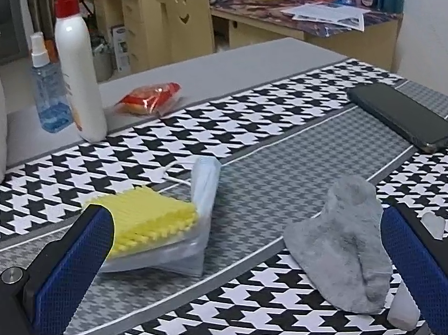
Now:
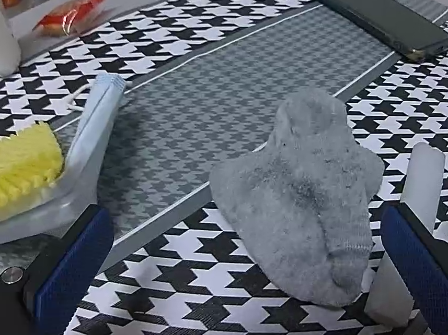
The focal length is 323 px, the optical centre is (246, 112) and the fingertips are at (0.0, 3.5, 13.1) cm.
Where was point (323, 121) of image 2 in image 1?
[360, 197]
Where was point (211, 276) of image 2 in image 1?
[285, 297]
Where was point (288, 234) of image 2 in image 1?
[338, 269]
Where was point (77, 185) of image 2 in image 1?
[202, 232]
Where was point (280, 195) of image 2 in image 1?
[333, 244]
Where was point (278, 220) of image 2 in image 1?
[331, 260]
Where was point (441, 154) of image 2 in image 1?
[444, 220]
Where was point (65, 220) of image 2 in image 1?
[188, 254]
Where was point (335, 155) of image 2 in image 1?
[370, 217]
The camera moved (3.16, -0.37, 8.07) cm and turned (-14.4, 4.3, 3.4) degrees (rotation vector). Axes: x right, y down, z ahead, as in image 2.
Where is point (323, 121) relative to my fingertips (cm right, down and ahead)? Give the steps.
Match in image 1: (360, 197)
Lens distortion: too large to triangulate
Depth by eye ≈ 17.4 cm
Right of the camera = (x - centre x) · depth / focal length = (323 - 246) · 17.4 / 323 = 4.1 cm
Down from the camera = (y - centre y) · depth / focal length = (121 - 112) · 17.4 / 323 = 0.5 cm
Offset = (right, down, depth) - fingertips = (4.1, 0.5, 17.4) - (0.0, 3.5, 13.1) = (4.1, -3.0, 4.3) cm
If I closed now, would that point be between the fingertips? no
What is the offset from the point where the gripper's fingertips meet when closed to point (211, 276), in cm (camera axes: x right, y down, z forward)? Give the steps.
Match in image 1: (285, 297)
Lens distortion: too large to triangulate
Depth by eye ≈ 13.1 cm
Right of the camera ≈ -1.6 cm
Down from the camera ≈ 7.3 cm
Offset = (right, down, depth) - fingertips = (-1.6, 7.3, 13.1) - (0.0, 3.5, 13.1) = (-1.6, 3.8, 0.0) cm
If I closed now, would that point be between the fingertips? no
